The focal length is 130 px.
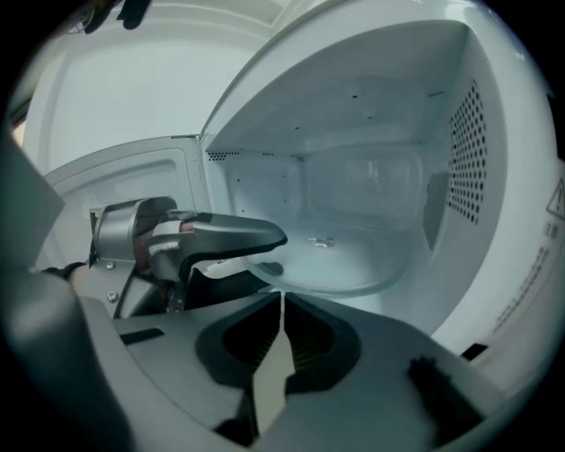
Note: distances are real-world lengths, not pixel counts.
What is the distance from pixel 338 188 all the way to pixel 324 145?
4.31 inches

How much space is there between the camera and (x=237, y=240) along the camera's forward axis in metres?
0.091

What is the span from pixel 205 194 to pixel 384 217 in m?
0.359

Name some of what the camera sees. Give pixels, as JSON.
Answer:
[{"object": "clear glass turntable plate", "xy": [335, 260]}]

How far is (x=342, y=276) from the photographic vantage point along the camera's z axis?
0.151 meters

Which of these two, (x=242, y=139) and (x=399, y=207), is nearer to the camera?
(x=242, y=139)

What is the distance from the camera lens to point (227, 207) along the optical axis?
231mm

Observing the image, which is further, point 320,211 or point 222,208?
point 320,211

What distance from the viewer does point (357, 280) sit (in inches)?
5.55

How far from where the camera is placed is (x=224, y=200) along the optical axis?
22.4cm

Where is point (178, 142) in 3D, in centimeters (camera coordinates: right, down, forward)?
(-16.1, -12.9, 15.3)

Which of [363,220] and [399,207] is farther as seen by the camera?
[363,220]

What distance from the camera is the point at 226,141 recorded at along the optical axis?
16.1 centimetres

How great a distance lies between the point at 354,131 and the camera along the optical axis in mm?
191

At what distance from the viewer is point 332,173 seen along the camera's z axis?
1.013 ft

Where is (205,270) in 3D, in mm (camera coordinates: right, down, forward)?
(-149, 85, 226)

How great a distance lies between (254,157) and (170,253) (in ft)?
0.768

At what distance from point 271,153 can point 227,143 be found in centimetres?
11.8
